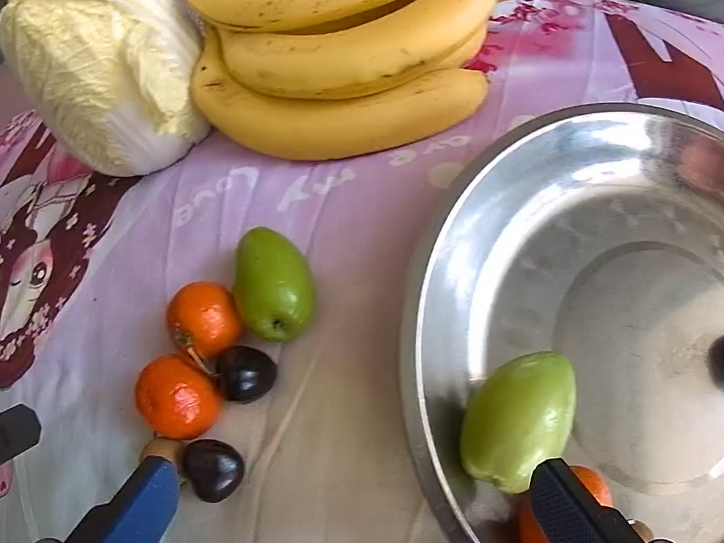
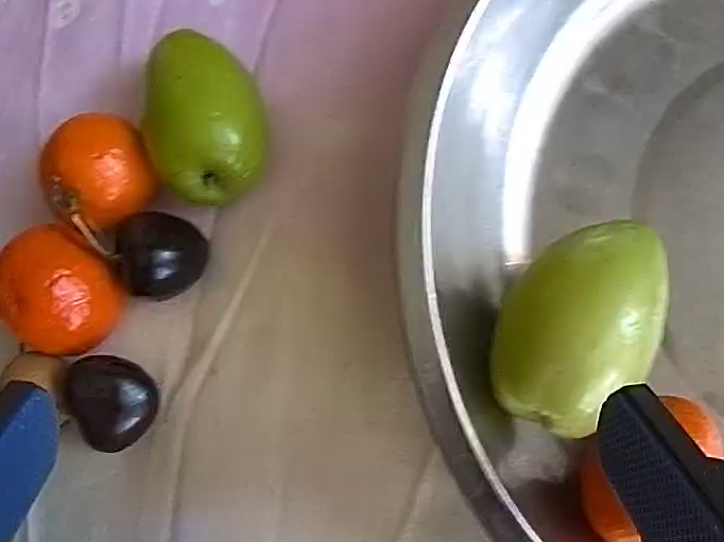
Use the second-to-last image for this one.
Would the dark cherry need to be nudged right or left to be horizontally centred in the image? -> right
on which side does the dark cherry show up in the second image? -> left
